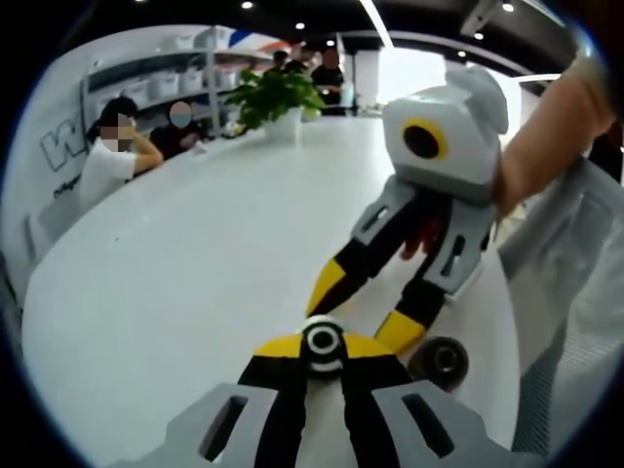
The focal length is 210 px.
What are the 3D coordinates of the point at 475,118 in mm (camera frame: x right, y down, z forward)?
(82, -63, 71)

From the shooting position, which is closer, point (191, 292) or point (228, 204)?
point (191, 292)

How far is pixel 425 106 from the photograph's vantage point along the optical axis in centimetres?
8.1

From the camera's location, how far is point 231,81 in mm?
1861

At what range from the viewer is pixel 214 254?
0.220 m

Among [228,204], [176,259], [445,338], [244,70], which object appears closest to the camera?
[445,338]

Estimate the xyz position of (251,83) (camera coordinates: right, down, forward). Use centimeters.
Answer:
(-24.5, -56.5, 56.1)

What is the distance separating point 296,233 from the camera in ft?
0.807

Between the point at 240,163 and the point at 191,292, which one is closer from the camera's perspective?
the point at 191,292

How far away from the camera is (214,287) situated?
0.181 meters

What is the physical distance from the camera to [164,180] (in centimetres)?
50.1

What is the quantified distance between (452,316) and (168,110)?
2.570 meters

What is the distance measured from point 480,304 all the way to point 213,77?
2642 mm

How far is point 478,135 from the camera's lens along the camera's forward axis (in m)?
0.073

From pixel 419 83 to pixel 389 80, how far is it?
2.367 feet

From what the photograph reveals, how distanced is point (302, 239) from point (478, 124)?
0.666ft

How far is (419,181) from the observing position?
13.0 cm
